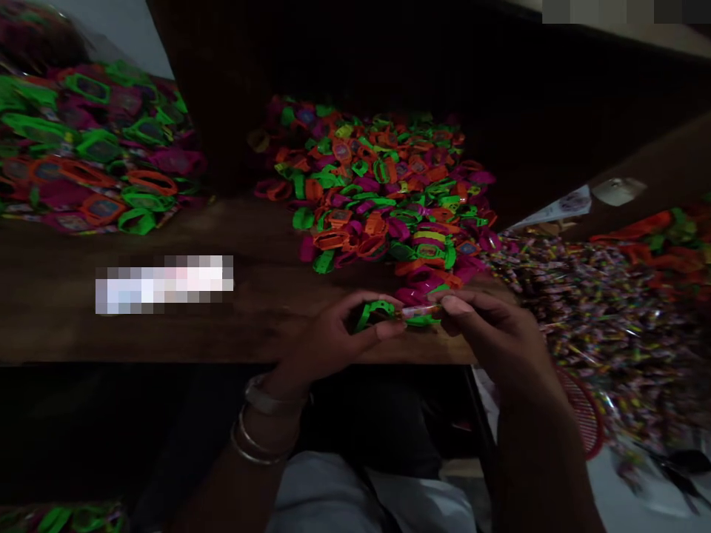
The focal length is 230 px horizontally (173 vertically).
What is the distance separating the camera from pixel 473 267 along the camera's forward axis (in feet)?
1.521

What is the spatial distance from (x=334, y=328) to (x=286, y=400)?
8.4cm

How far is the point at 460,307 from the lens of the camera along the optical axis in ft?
0.666

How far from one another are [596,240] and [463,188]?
0.344 meters

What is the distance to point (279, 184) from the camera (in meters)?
0.428

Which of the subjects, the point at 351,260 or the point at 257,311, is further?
the point at 351,260

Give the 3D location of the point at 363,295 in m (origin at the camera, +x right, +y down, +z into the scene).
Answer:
(0.008, 0.037, 0.225)

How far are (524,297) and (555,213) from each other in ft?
0.815

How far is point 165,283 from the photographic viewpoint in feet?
0.977

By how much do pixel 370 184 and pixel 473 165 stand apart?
10.18 inches

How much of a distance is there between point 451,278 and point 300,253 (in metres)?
0.268

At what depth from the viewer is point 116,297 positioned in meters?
0.286

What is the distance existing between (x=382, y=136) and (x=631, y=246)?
2.057 ft

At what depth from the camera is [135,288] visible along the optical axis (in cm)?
29.0

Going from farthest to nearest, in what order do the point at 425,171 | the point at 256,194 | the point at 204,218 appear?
the point at 425,171
the point at 256,194
the point at 204,218

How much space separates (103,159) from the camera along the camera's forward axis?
305 millimetres

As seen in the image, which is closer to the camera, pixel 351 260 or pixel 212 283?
pixel 212 283

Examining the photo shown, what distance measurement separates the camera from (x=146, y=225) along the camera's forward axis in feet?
1.107

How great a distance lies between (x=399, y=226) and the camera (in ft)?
1.380

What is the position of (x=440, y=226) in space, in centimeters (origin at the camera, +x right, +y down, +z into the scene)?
(15.6, -10.0, 43.8)

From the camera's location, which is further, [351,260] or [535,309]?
[535,309]

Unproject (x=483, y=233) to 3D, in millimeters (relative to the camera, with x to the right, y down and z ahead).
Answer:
(267, -92, 498)

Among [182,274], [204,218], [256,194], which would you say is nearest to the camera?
[182,274]
